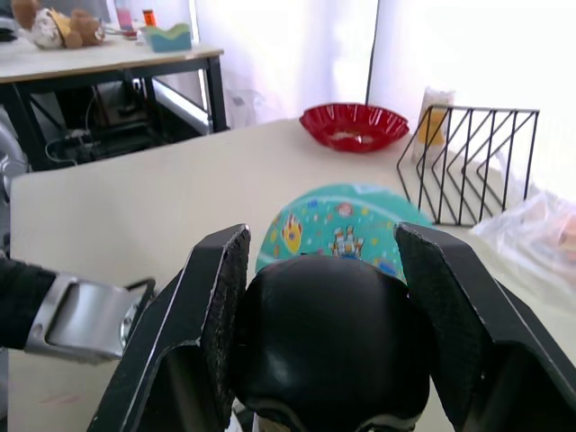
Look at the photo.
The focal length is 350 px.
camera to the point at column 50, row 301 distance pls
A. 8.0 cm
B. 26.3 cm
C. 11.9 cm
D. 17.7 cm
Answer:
B. 26.3 cm
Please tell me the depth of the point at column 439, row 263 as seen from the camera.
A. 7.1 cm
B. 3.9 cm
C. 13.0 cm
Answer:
A. 7.1 cm
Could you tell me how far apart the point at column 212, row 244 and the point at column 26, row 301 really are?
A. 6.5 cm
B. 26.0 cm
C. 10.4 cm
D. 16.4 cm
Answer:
B. 26.0 cm
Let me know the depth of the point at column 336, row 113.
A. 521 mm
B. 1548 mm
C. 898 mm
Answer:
C. 898 mm
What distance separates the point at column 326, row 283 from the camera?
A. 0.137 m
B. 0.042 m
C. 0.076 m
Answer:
C. 0.076 m
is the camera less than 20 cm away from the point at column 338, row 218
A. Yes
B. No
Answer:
B. No
